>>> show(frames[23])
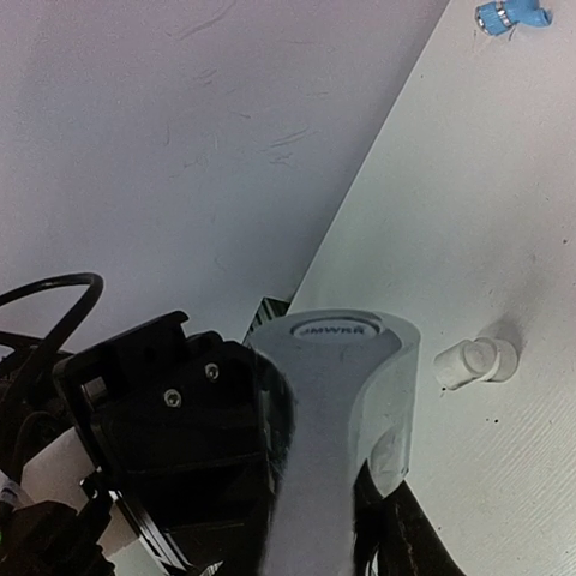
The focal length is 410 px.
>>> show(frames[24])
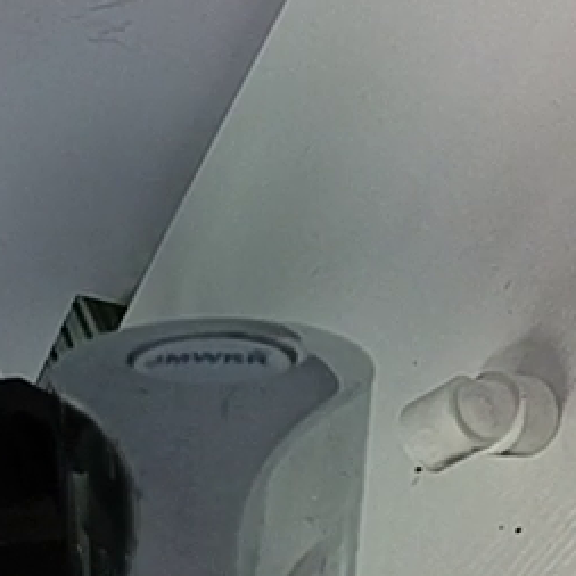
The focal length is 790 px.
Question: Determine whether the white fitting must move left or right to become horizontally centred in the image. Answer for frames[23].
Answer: left

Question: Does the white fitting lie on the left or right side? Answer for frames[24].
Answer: right

